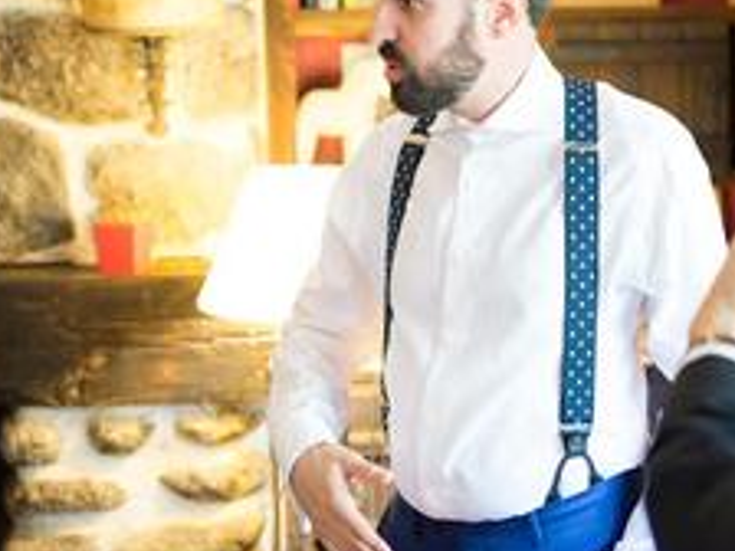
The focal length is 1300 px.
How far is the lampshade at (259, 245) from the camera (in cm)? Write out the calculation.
Edge pixels: (294, 163), (241, 324)
Physical size ~ 31.5 cm
Size in the image = sqrt((294 - 241)**2 + (324 - 163)**2) = 169 px
Distance from the camera = focal length * physical size / size in the image = 1300 * 31.5 / 169 = 242.3 cm
